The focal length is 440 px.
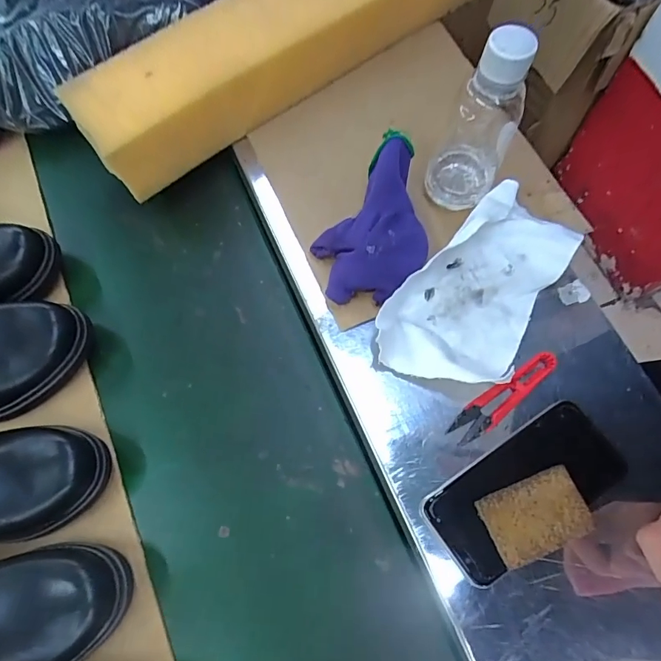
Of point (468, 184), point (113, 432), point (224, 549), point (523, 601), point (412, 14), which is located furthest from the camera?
point (412, 14)

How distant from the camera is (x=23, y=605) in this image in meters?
0.28

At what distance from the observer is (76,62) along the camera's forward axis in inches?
17.60

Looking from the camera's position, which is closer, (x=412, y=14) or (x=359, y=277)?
(x=359, y=277)

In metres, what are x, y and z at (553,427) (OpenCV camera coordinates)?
(0.171, 0.077, 0.331)

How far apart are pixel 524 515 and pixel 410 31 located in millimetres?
490

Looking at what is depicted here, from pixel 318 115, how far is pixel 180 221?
7.38 inches

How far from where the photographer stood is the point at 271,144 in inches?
18.65

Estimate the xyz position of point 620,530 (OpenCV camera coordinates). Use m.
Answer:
(0.223, 0.156, 0.324)

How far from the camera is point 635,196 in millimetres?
1089

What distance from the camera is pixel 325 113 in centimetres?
49.4

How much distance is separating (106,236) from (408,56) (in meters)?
0.38

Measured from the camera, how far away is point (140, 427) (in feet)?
1.21

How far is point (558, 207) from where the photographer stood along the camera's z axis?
0.42m

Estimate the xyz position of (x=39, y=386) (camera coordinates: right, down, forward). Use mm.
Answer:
(-249, 51, 362)

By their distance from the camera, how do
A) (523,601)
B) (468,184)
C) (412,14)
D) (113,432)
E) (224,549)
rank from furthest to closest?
(412,14)
(468,184)
(113,432)
(224,549)
(523,601)

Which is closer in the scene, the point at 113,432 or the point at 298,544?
the point at 298,544

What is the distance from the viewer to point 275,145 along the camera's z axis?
1.562 feet

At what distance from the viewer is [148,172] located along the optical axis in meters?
0.40

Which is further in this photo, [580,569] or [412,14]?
[412,14]

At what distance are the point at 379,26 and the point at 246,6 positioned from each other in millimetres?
131

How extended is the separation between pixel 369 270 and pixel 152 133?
0.21 metres

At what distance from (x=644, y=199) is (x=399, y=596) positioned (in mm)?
1128
